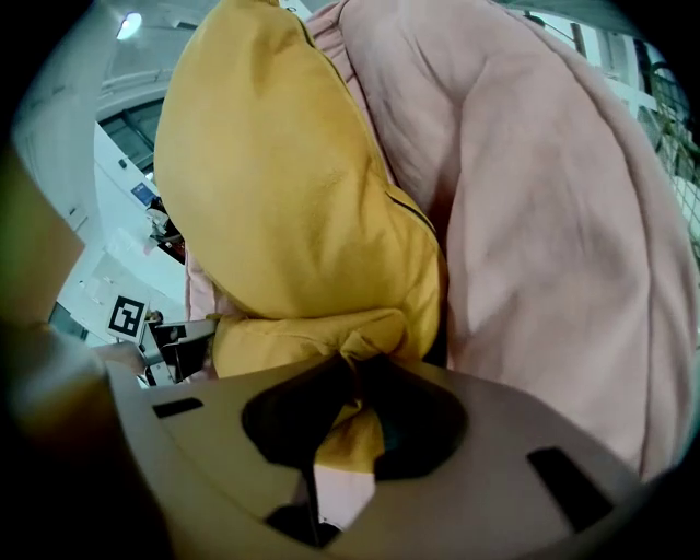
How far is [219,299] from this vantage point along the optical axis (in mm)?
294

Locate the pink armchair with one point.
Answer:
(547, 241)

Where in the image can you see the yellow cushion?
(284, 186)

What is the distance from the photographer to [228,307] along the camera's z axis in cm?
29.4
